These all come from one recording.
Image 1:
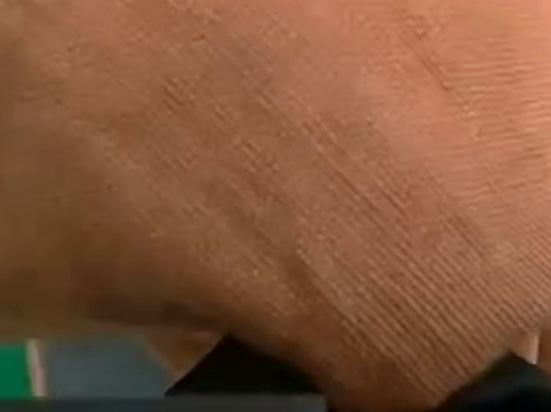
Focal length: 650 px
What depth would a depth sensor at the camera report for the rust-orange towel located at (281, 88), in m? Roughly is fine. The camera's distance to the rust-orange towel located at (281, 88) comes out to 0.07 metres.
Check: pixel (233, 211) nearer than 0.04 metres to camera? no
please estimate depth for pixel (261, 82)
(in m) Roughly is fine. Looking through the camera, pixel (261, 82) is about 0.07 metres away.
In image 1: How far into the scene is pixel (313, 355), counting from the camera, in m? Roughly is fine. The depth at pixel (313, 355) is 0.07 metres.
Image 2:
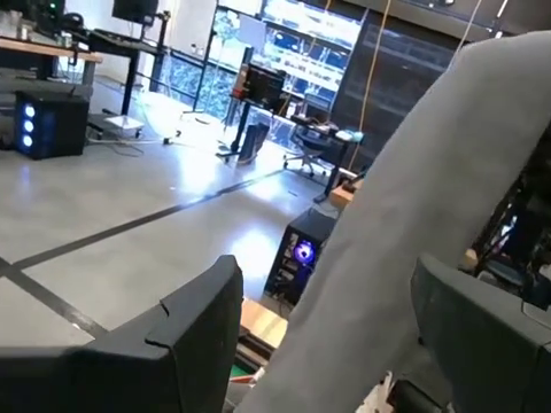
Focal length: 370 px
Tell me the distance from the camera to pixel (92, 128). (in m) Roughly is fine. The depth at pixel (92, 128) is 3.78 metres.
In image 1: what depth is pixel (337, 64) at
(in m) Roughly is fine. The photo places pixel (337, 64) at a depth of 0.07 metres.
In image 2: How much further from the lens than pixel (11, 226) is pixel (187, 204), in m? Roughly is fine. Taking pixel (11, 226) as the reference, pixel (187, 204) is farther away by 0.96 metres.
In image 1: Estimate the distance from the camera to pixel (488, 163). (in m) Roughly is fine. From the lens, pixel (488, 163) is about 0.07 metres away.
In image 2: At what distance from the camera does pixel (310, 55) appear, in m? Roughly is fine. Pixel (310, 55) lies at roughly 4.29 metres from the camera.
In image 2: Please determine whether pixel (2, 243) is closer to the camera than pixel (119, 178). yes
